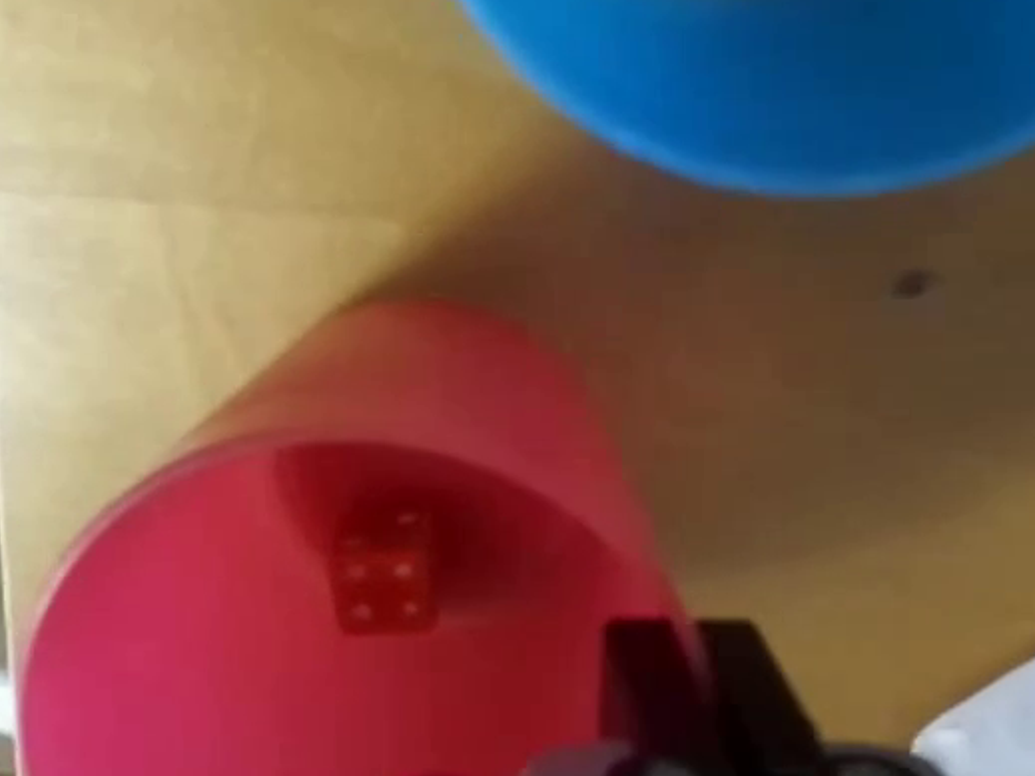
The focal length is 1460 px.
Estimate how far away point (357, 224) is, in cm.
21.8
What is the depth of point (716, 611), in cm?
24.0
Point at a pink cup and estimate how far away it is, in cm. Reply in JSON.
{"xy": [226, 717], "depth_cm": 21.0}
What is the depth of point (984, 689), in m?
0.242
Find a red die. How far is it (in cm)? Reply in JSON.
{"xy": [385, 537], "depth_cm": 23.0}
